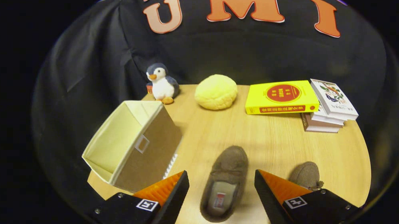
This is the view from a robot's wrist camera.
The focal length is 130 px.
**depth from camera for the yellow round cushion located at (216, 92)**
The yellow round cushion located at (216, 92) sits about 17.9 inches away.

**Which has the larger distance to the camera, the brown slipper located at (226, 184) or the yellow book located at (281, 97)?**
The yellow book, I'd say.

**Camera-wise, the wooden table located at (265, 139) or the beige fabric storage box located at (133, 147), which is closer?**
the beige fabric storage box

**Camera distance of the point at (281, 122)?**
The camera is 15.3 inches from the point at (281, 122).

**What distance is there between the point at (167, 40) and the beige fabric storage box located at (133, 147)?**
~28.9 inches

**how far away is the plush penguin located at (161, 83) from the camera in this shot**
23.0 inches, roughly.

